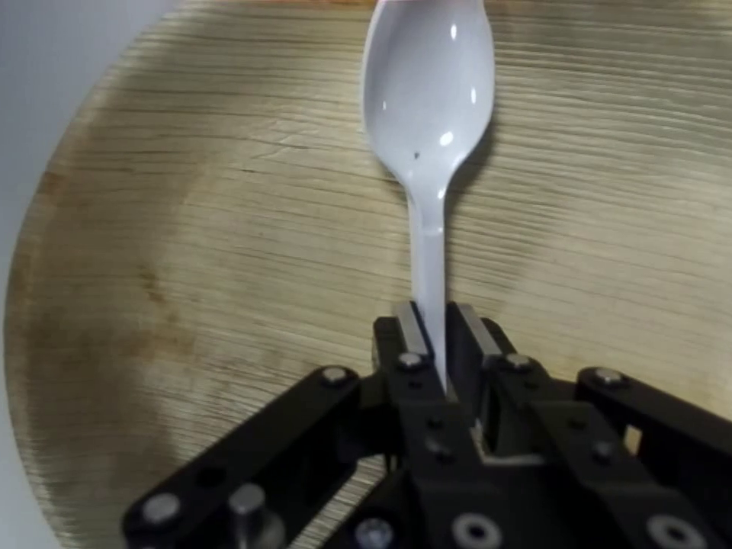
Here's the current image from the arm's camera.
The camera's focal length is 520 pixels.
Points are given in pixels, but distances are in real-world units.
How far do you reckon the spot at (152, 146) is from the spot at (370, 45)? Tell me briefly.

Just about 69 mm.

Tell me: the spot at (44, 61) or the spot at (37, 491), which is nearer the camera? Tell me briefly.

the spot at (37, 491)

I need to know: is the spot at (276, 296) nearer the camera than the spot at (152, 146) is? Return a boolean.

False

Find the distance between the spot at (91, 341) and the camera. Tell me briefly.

Estimated at 156 mm.

